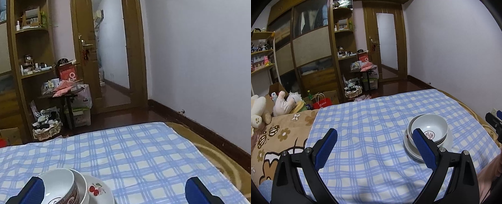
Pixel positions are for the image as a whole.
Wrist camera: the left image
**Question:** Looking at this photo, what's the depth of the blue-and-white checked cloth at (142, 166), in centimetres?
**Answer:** about 41.0 centimetres

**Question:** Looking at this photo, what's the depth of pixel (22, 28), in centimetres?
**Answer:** about 121.9 centimetres

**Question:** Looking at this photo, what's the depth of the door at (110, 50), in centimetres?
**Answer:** about 217.1 centimetres

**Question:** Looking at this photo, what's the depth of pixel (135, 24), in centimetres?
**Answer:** about 213.4 centimetres

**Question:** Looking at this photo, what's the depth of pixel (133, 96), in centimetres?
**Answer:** about 236.0 centimetres

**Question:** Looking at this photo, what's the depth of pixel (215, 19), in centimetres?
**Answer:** about 108.0 centimetres

